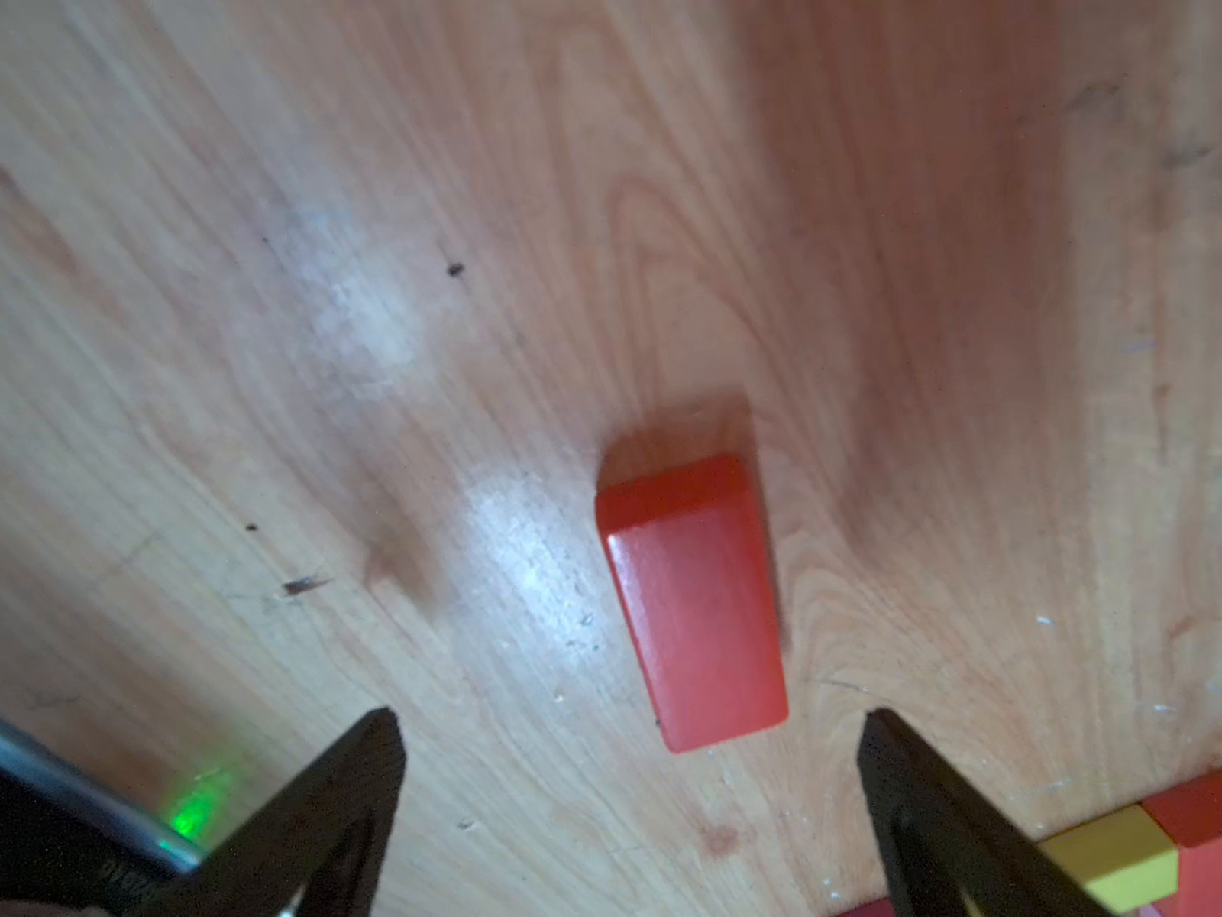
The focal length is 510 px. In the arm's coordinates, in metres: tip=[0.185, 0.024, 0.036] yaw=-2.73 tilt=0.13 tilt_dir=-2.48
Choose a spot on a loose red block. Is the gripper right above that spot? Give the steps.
Loose red block: at (696, 604)
Where the gripper would land: (613, 634)
Offset right in the image ≈ 0.015 m
Offset up in the image ≈ 0.019 m
Image right, in the arm's axes = (cos(yaw), sin(yaw)) = (cos(-2.73), sin(-2.73)) = (-0.916, -0.400)
Image up, in the arm's axes = (-sin(yaw), cos(yaw)) = (0.400, -0.916)
Move = offset right × image right + offset up × image up = 0.015 × (-0.916, -0.400) + 0.019 × (0.400, -0.916) = (-0.006, -0.023) m
Target = tip + move = (0.185, 0.024) + (-0.006, -0.023) = (0.179, 0.001) m
Length of the move = √((-0.006)² + (-0.023)²) = 0.024 m
Lined up (within 0.02 m)? 0.024 ≥ 0.02, so no
